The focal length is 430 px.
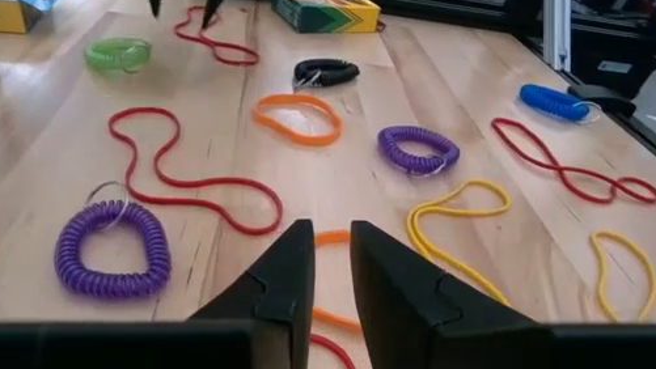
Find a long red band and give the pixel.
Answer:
(177, 186)

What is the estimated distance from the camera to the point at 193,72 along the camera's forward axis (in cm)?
32.1

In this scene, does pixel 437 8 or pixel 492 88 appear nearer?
pixel 492 88

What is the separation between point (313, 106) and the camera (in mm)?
313

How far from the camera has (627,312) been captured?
0.710 ft

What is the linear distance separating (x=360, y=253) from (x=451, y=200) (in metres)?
0.178

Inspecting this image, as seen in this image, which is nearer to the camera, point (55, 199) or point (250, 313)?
point (250, 313)

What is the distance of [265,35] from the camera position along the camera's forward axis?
15.94 inches

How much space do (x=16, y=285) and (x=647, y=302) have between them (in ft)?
0.947

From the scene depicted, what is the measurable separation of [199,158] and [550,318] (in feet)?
0.642

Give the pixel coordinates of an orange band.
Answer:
(329, 238)

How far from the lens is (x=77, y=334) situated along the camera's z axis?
34mm

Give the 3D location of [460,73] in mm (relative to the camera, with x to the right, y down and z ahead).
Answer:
(128, -108, 419)

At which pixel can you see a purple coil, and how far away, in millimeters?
[114, 245], 183 millimeters

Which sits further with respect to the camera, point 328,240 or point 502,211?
point 502,211

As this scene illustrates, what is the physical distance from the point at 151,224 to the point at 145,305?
0.038 metres

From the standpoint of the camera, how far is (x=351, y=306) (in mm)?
186

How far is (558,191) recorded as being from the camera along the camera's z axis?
288 mm

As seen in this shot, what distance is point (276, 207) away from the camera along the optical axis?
22.3cm

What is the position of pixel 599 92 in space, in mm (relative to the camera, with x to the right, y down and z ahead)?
(262, -90, 426)
